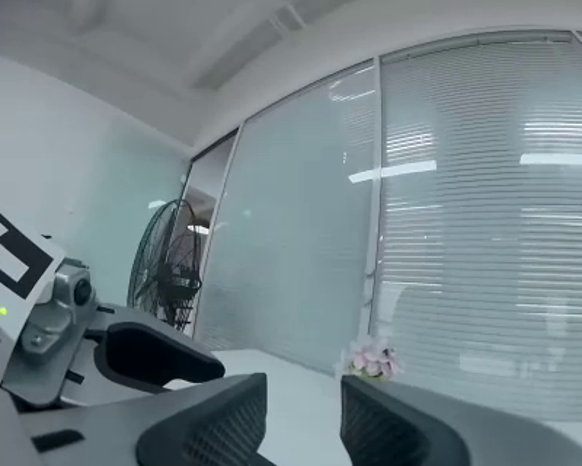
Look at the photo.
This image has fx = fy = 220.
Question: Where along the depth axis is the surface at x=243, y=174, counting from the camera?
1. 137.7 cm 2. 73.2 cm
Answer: 1

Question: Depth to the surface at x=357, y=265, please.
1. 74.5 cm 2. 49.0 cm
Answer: 1

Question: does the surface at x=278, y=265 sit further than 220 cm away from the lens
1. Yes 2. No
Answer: 2

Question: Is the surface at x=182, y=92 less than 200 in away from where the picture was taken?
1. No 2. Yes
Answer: 2

